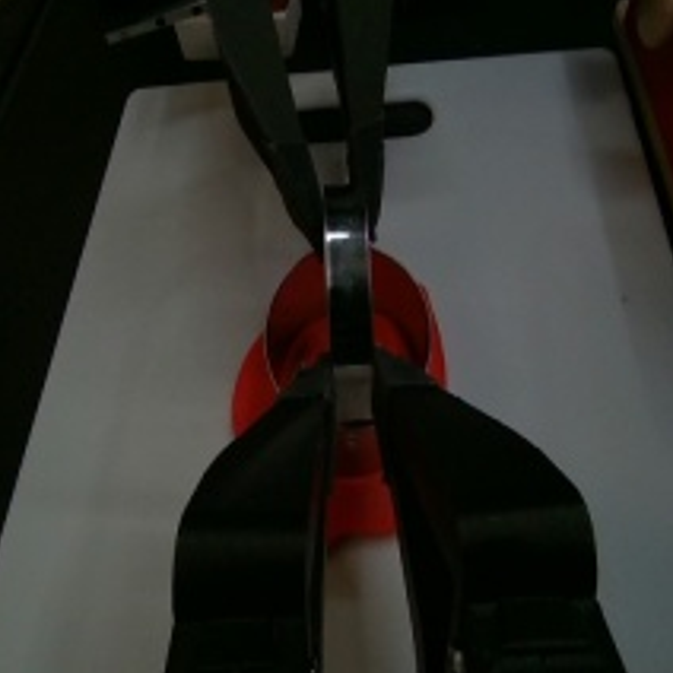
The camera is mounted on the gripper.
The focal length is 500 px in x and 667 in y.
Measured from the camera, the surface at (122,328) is 231 mm away.
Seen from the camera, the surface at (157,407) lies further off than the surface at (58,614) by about 30 mm.
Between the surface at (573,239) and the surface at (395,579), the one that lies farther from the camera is the surface at (573,239).
